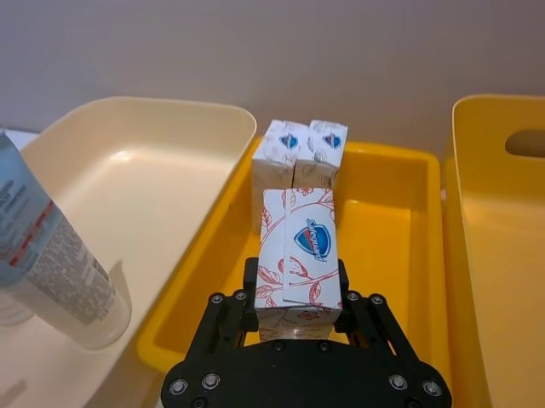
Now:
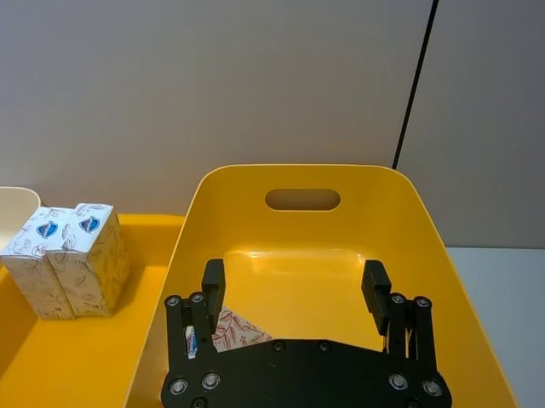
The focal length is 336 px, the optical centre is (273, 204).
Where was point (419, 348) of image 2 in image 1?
on the gripper
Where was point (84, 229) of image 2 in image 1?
[329, 145]
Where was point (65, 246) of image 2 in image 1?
[316, 157]
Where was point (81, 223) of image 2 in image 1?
[325, 139]
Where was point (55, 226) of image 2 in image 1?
[295, 139]
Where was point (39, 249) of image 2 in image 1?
[288, 158]
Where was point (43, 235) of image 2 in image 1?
[287, 145]
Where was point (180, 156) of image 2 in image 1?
[418, 81]
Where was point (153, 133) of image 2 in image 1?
[399, 51]
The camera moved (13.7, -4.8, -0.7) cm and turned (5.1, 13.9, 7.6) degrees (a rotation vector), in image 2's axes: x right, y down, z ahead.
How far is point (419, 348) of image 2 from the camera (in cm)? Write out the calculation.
Same point in image 1: it moves with the camera, so can't triangulate
Depth by eye ≈ 12.8 cm
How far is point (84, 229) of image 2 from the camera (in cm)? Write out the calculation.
Same point in image 1: (329, 145)
Lens distortion: small
Without the rotation = (329, 145) rotated by (-5.1, -13.9, -7.6) degrees = (241, 174)
Disparity in x = 241 - 84 = 157 px
Pixels from centre = 241 - 273 = -32 px
Depth = (focal length × move right - pixels from centre × move ahead) / disparity = (336 × 13.7 - (-32) × (-0.7)) / 157 = (4603.2 - 22.4) / 157 = 4580.8 / 157 = 29.2 cm
